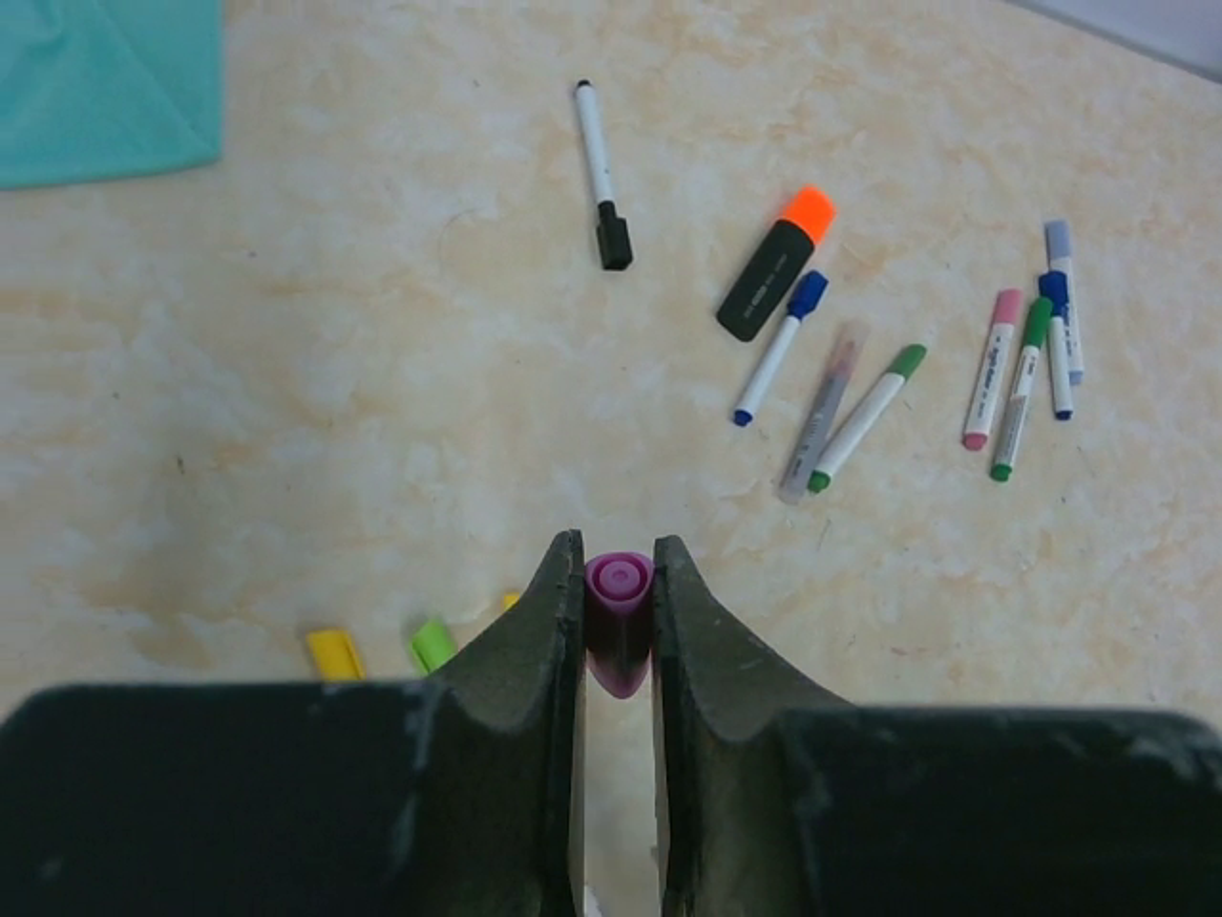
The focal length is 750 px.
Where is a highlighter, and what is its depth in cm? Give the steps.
Position in the image: (799, 230)
Edges: (756, 249), (795, 276)
Apparent size = √((795 - 756)² + (276 - 249)²) = 47 px
Physical size ≈ 2.6 cm
Depth = focal length × physical size / apparent size = 750 × 2.6 / 47 = 41.5 cm
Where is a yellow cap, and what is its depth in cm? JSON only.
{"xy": [333, 650], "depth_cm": 27.6}
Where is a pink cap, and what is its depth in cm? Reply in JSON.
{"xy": [1007, 310], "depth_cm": 48.0}
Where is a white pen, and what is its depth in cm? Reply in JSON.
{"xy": [978, 425], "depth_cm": 44.1}
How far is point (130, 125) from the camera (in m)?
0.289
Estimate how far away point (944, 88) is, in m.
0.520
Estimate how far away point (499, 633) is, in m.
0.095
